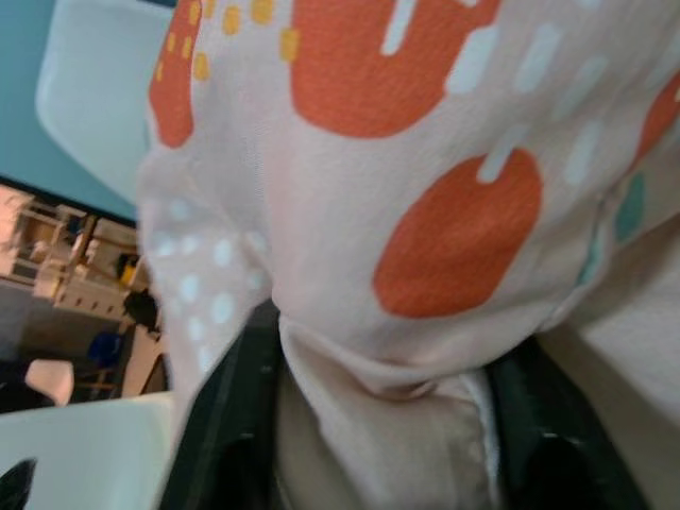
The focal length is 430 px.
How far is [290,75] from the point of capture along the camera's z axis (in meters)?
0.071

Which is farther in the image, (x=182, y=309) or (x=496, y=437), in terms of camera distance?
(x=182, y=309)

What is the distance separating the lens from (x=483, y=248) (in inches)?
2.42

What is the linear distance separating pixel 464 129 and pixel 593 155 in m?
0.022

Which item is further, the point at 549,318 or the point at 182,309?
the point at 182,309

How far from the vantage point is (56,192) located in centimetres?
92.3

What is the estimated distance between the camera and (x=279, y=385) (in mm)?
72

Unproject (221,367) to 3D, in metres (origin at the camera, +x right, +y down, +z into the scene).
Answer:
(-0.021, 0.020, 0.074)

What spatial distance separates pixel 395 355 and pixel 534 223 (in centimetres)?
3.1

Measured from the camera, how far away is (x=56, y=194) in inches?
36.47

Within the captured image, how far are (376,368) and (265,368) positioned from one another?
0.061 feet

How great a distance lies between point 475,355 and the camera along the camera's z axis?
0.073 m

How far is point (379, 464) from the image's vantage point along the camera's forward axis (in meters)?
0.067

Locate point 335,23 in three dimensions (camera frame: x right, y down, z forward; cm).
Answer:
(-0.1, -3.2, 6.0)

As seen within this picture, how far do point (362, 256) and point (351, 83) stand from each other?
0.026 meters

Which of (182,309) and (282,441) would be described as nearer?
(282,441)

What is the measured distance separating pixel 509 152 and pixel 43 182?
1.071m

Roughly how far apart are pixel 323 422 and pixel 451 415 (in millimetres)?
23

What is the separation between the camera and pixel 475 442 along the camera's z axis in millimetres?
73

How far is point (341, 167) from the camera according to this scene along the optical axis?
2.36 inches

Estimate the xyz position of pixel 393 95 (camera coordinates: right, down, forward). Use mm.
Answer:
(8, -23, 65)
